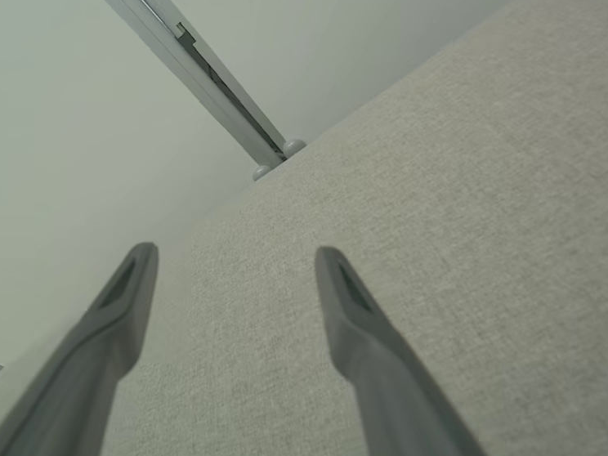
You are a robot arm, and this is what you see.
<question>Next, the distance between the point at (471, 226) and the point at (136, 398).
[A] 0.25 m
[B] 0.15 m</question>
<answer>[A] 0.25 m</answer>
<question>Next, the distance between the point at (222, 226) and the point at (141, 274).
[A] 0.30 m
[B] 0.07 m
[C] 0.14 m</question>
<answer>[A] 0.30 m</answer>
<question>Next, the distance between the point at (312, 16) and the point at (591, 163).
[A] 0.70 m
[B] 0.49 m</question>
<answer>[B] 0.49 m</answer>
